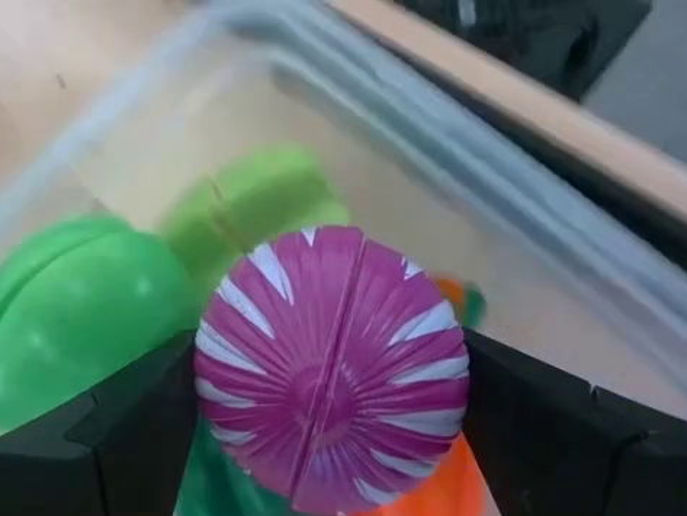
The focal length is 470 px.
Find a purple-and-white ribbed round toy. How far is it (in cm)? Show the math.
Location: (331, 369)
Edge pixels: (220, 289), (444, 453)
Apparent span = √((444 - 220)² + (453 - 289)²) = 278 px
Actual span ≈ 5.3 cm
Distance from the camera = focal length · actual span / apparent span = 470 · 5.3 / 278 = 9.0 cm
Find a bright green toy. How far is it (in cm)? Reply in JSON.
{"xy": [67, 327], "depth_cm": 10.5}
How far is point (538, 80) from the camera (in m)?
0.454
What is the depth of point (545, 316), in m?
0.151
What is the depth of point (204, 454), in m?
0.117
